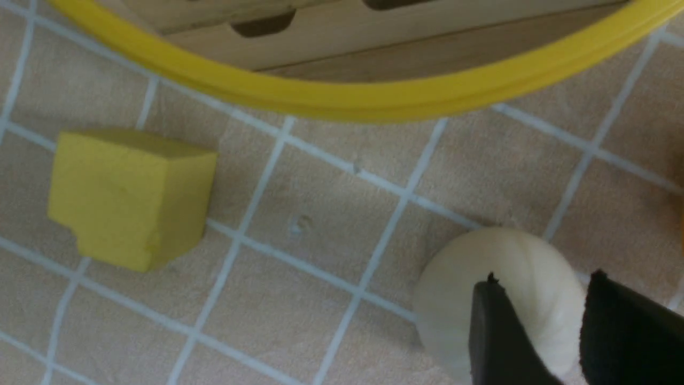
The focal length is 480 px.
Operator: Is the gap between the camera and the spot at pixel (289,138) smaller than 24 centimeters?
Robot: yes
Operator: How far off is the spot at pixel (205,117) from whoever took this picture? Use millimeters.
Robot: about 168 millimeters
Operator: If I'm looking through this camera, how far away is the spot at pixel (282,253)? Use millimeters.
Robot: about 171 millimeters
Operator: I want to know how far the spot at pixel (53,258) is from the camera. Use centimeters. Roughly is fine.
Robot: about 18 centimeters
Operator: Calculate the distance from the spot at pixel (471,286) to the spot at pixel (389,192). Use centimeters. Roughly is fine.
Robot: about 4 centimeters
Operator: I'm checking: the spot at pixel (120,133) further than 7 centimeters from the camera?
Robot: yes
